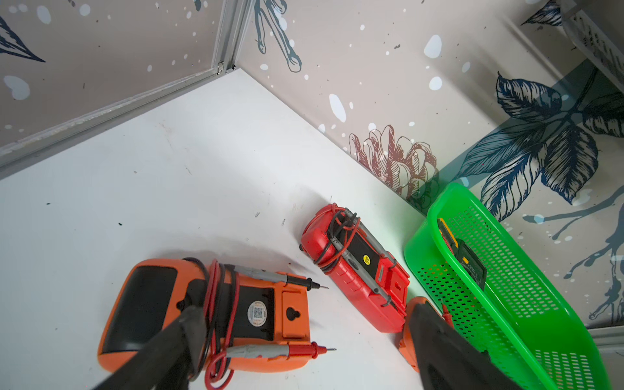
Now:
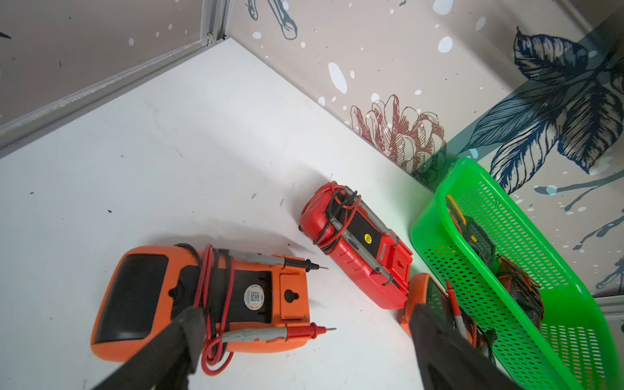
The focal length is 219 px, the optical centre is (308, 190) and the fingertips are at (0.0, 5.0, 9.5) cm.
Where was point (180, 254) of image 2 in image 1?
[188, 268]
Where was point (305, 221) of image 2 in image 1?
[306, 241]
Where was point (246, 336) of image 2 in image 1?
[249, 352]
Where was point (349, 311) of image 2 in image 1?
[348, 333]
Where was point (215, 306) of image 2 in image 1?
[220, 321]
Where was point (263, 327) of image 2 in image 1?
[265, 344]
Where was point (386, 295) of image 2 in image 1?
[384, 318]
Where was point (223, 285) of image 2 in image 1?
[228, 300]
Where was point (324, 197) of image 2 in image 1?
[325, 218]
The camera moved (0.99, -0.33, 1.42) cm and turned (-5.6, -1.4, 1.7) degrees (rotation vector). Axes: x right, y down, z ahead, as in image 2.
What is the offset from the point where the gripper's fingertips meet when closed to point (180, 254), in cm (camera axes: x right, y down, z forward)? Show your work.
Same point in image 1: (188, 268)
Lens distortion: small
Corrected for the turn = (188, 268) rotated by (5.6, 1.4, -1.7) degrees = (200, 247)
Shift in x = 200 - 180 = 20 px
Pixels from centre = 200 - 308 = -108 px
Depth = (focal length * move right - pixels from centre * move ahead) / shift = (219 * 0.99 - (-108) * 1.42) / 20 = (216.81 - (-153.36)) / 20 = 370.17 / 20 = 18.5 cm
Right of the camera: about -10.8 cm
Down from the camera: about 5.1 cm
Offset = (right, down, depth) - fingertips = (-10.8, 5.1, 18.5) - (0.0, 5.0, 9.5) = (-10.8, 0.1, 9.0) cm
If I closed now, would that point be between the fingertips? no
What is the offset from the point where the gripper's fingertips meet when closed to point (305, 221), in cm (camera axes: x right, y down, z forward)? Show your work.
Same point in image 1: (306, 241)
Lens distortion: small
Corrected for the turn = (306, 241) rotated by (5.6, 1.4, -1.7) degrees = (313, 219)
Shift in x = 313 - 305 = 8 px, too small to triangulate
Depth: about 27.0 cm
Right of the camera: about -0.4 cm
Down from the camera: about 3.6 cm
Offset = (right, down, depth) - fingertips = (-0.4, 3.6, 27.0) - (0.0, 5.0, 9.5) = (-0.4, -1.4, 17.5) cm
If I closed now, would that point be between the fingertips? no
